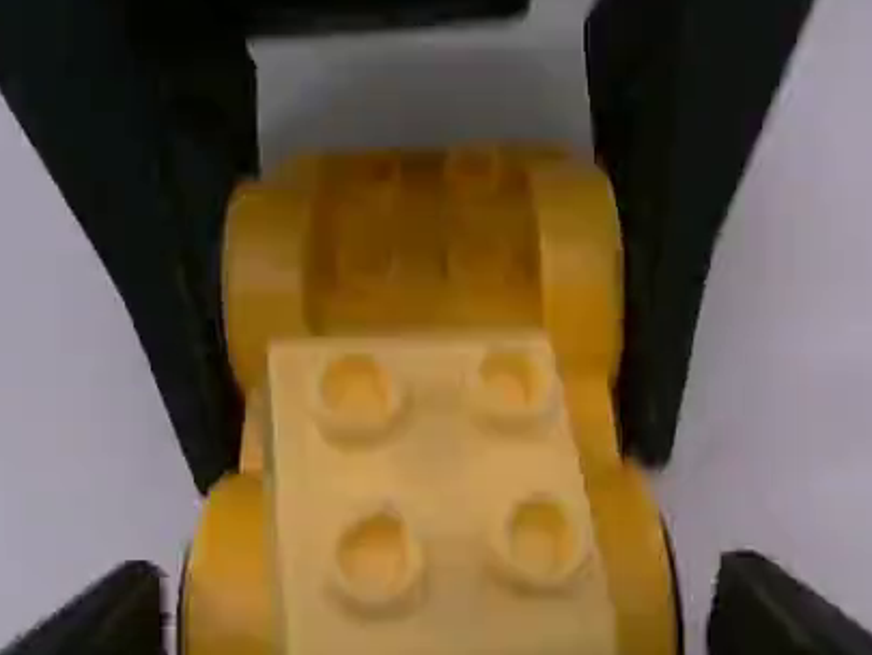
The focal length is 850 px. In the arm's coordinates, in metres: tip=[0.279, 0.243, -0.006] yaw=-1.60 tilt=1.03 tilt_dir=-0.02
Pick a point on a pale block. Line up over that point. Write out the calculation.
Pale block: at (446, 522)
Going straight down, the gripper lands at: (443, 604)
Error right in the picture ≈ 0.001 m
Error up in the picture ≈ 0.004 m
Picture right, in the arm's axes = (cos(yaw), sin(yaw)) = (cos(-1.60), sin(-1.60)) = (-0.029, -1.000)
Picture up, in the arm's axes = (-sin(yaw), cos(yaw)) = (1.000, -0.029)
Move = error right * picture right + error up * picture up = 0.001 * (-0.029, -1.000) + 0.004 * (1.000, -0.029) = (0.004, -0.001) m
New position = tip + move = (0.279, 0.243) + (0.004, -0.001) = (0.283, 0.242) m
Length of the move = sqrt(0.004^2 + (-0.001)^2) = 0.004 m
Lined up already (within 0.02 m)? 0.004 < 0.02, so yes
